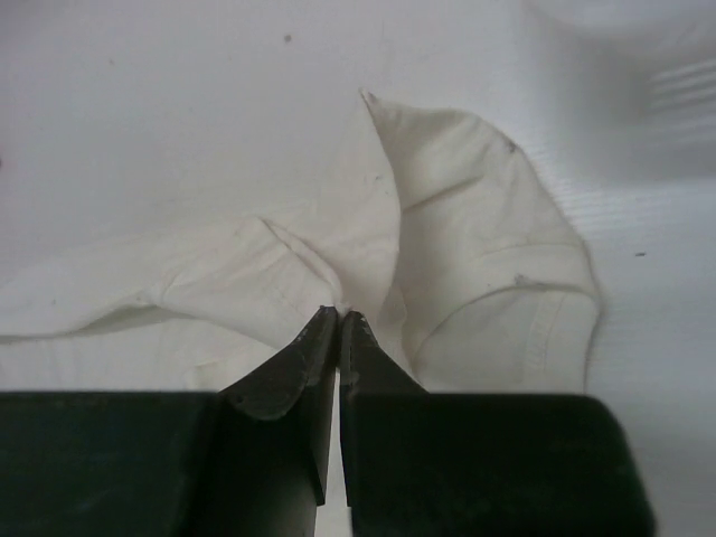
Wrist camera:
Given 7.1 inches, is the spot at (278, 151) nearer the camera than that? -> No
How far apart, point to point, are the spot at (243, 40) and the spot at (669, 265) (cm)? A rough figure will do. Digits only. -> 32
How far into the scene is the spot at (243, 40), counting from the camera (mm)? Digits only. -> 338
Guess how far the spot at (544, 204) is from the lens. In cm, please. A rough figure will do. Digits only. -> 23
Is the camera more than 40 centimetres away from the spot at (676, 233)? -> No
